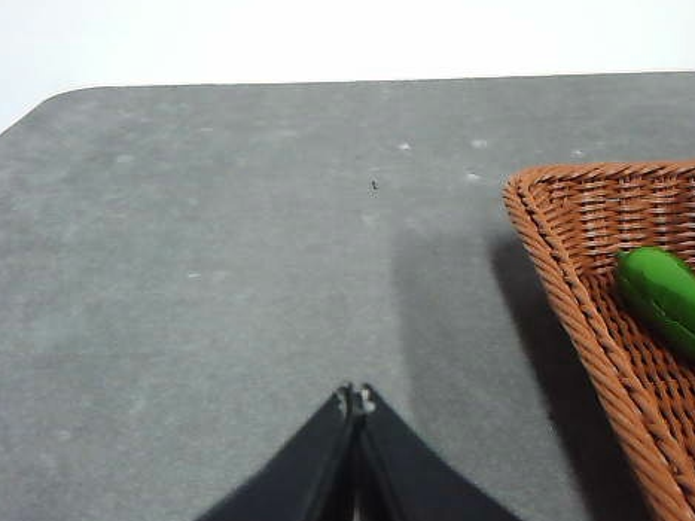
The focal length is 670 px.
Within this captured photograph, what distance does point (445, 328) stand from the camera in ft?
1.180

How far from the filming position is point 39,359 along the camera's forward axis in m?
0.344

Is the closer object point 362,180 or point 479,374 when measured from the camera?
point 479,374

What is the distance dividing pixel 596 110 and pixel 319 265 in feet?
1.225

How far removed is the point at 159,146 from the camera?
602 mm

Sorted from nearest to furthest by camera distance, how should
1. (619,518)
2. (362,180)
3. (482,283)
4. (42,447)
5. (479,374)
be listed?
(619,518)
(42,447)
(479,374)
(482,283)
(362,180)

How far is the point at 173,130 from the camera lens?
63.8 centimetres

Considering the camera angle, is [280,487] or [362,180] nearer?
[280,487]

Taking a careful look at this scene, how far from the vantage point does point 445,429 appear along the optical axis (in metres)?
0.296

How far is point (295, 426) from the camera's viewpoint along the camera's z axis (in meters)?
0.299

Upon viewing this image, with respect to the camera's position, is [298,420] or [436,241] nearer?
[298,420]

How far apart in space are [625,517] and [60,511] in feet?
0.709

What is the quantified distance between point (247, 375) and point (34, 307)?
14.2cm

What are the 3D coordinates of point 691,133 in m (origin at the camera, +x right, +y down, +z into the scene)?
(0.299, -0.111, 0.590)

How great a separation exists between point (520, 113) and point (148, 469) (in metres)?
0.501

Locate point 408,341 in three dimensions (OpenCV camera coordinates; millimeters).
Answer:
(32, 42, 350)

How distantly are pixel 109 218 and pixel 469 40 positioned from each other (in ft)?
1.450

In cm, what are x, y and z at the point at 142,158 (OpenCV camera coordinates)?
(-17.4, -8.6, 57.7)

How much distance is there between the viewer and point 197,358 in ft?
1.124

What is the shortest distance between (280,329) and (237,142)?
0.292 meters

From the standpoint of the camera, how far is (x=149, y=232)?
45.9 cm

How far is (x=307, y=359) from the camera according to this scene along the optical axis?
340mm

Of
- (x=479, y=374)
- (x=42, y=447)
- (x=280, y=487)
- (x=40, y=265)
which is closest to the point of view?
(x=280, y=487)
